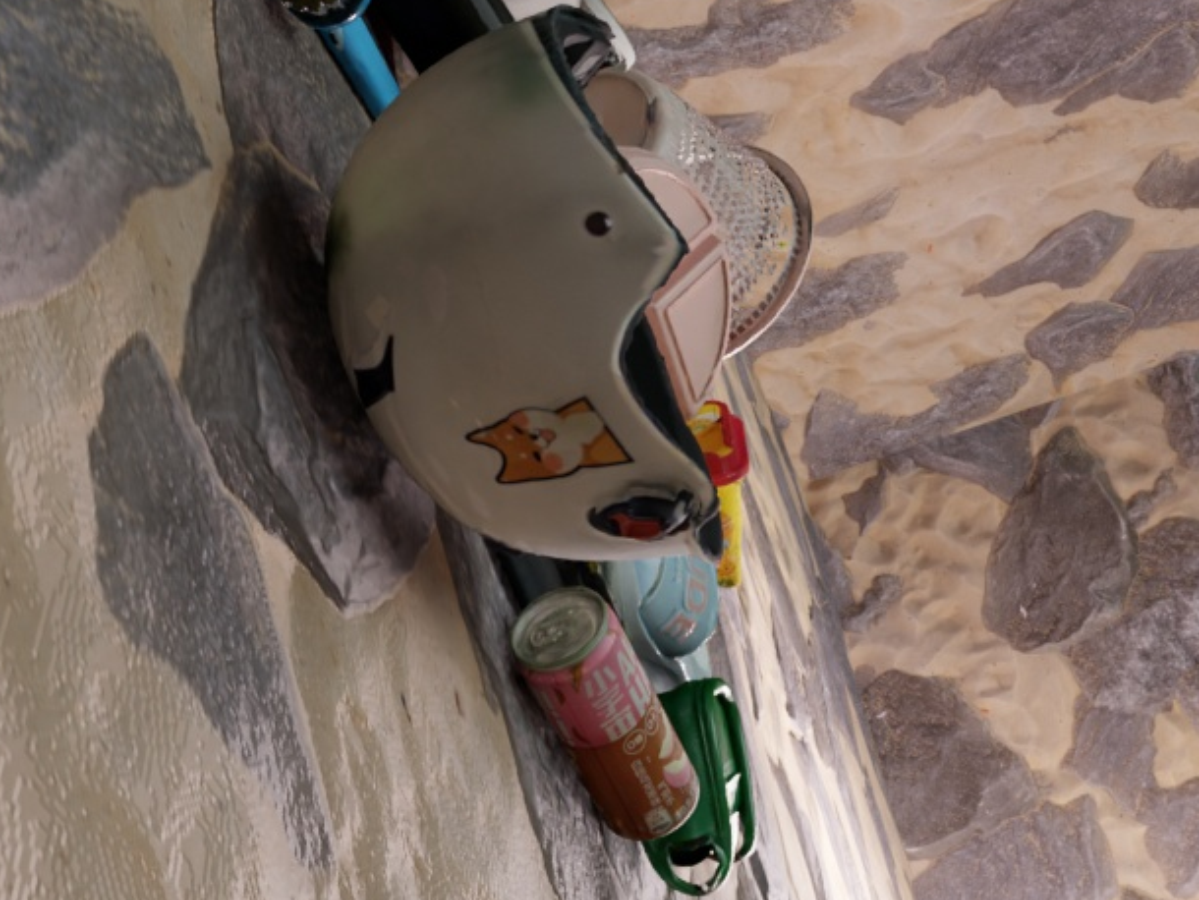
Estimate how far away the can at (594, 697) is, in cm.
96.1
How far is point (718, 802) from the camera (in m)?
1.086
